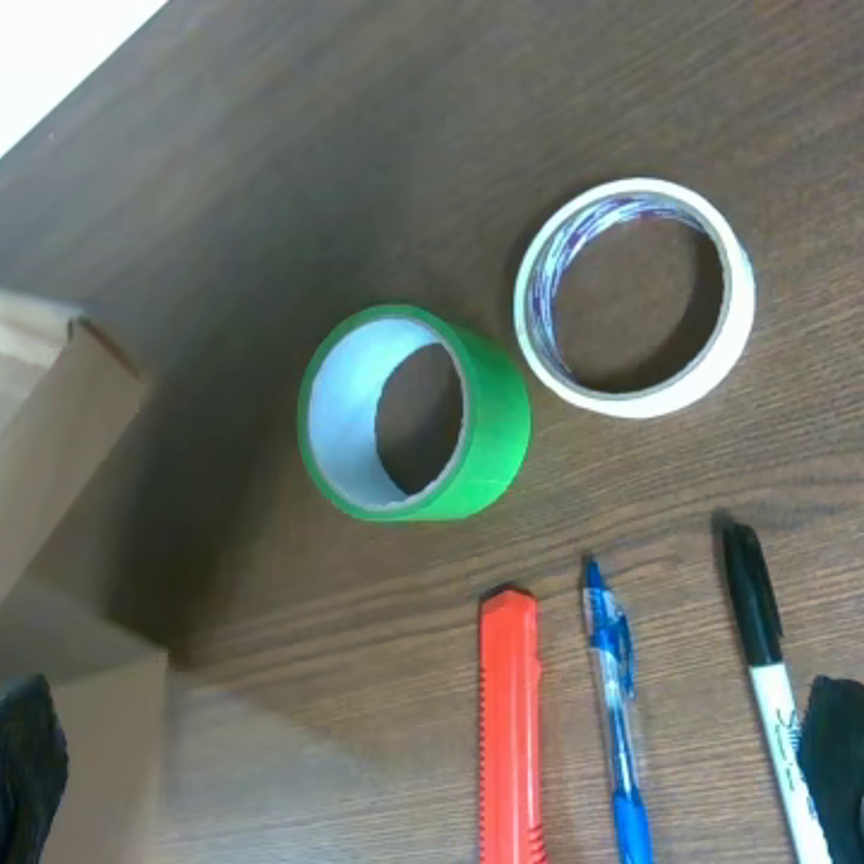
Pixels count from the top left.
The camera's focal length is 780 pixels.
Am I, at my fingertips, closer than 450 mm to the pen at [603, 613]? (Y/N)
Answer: Y
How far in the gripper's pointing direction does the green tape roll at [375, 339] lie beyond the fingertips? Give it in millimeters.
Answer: Approx. 257 mm.
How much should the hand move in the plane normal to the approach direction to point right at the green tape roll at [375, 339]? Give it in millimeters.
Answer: Left by 30 mm; down by 35 mm.
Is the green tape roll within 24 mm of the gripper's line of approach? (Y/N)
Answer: N
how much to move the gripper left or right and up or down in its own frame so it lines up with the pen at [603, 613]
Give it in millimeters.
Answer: Right by 64 mm; down by 124 mm.
